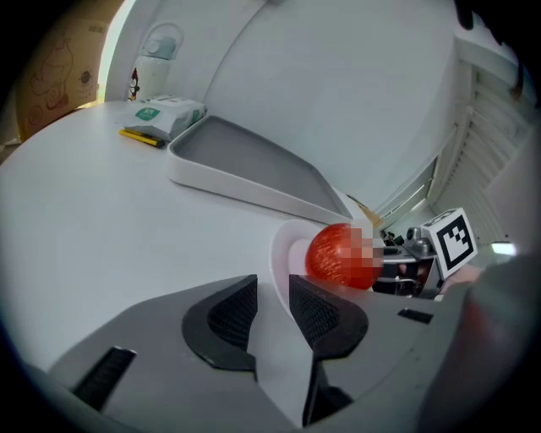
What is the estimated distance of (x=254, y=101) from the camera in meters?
0.36

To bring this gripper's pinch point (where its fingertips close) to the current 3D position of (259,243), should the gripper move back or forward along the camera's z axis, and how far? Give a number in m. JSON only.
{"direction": "forward", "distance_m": 0.031}

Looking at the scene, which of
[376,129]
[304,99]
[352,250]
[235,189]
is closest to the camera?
[352,250]

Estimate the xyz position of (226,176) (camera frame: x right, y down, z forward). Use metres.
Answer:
(-0.052, -0.044, 0.137)

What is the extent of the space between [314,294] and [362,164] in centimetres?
95.8

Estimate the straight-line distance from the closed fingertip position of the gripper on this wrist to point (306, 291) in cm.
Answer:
3.6

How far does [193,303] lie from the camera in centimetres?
4.9

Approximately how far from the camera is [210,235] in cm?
11.5

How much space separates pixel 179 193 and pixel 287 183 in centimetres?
20.6

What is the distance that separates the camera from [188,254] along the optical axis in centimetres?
9.2

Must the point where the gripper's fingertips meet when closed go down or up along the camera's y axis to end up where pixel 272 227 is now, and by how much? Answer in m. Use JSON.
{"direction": "up", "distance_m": 0.036}

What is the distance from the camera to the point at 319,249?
0.393 feet

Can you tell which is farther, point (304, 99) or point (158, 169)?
point (304, 99)

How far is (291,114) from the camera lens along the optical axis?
0.42m

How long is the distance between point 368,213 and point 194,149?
5.387ft

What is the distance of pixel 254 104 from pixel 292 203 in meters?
0.43

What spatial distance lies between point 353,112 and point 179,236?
2.505ft

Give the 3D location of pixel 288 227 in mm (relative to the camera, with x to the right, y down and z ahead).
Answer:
(23, 17, 173)

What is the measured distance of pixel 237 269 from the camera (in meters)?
0.11

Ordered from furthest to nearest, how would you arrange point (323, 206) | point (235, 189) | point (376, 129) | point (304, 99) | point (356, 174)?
1. point (356, 174)
2. point (376, 129)
3. point (304, 99)
4. point (323, 206)
5. point (235, 189)

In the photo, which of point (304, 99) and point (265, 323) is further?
point (304, 99)

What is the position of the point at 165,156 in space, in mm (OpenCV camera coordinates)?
(-151, -82, 140)

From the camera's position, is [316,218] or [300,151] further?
[300,151]

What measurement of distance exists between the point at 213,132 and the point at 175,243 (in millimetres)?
252

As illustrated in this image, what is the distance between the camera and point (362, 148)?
617mm

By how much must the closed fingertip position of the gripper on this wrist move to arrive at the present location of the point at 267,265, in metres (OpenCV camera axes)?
(-0.013, 0.000, 0.018)

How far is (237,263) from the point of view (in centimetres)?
11.2
